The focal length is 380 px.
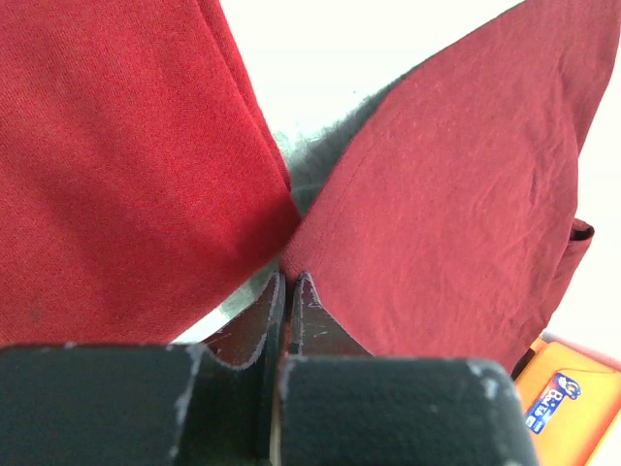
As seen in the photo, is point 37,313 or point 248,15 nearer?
point 37,313

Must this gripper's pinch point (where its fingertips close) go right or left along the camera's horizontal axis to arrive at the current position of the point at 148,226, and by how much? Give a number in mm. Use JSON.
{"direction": "left", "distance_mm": 54}

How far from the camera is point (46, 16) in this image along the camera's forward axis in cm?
10.4

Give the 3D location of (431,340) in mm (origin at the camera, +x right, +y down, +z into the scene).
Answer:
(118, 101, 364)

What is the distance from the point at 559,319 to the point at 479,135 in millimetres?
588

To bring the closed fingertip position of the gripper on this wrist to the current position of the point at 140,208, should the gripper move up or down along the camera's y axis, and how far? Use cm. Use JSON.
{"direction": "up", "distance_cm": 2.8}

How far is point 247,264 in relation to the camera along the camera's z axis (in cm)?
17.9

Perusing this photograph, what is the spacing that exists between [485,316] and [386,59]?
0.320 metres

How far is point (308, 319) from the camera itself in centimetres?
9.6

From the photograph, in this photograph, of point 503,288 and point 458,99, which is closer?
point 458,99

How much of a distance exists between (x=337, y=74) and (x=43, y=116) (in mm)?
136

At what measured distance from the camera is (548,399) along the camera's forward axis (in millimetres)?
648

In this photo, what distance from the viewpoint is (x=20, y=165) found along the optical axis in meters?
0.112

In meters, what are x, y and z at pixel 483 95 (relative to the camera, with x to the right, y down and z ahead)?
(0.129, -0.104, 0.279)

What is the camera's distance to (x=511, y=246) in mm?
408

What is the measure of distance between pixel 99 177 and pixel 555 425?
0.758 m

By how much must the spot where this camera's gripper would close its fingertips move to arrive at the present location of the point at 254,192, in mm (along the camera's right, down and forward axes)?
(-18, -37, 20)

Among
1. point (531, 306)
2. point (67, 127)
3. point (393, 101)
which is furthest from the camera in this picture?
point (531, 306)

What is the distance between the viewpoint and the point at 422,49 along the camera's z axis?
0.229m

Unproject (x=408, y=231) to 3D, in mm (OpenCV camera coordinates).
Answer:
(73, -3, 278)

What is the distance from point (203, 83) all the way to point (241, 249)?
72mm

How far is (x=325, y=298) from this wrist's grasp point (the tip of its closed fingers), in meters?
0.077

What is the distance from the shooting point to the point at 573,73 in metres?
0.350

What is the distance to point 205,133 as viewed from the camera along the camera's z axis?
0.475 feet

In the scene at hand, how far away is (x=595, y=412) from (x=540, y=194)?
0.444 metres

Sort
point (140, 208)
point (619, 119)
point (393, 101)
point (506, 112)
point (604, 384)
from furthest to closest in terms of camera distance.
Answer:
point (604, 384), point (619, 119), point (506, 112), point (393, 101), point (140, 208)
